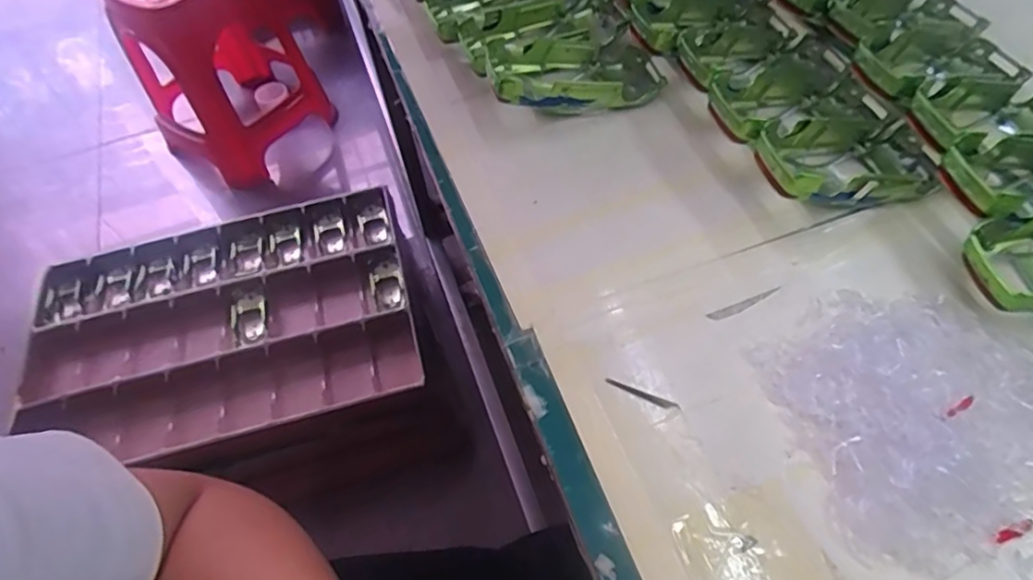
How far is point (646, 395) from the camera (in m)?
0.328
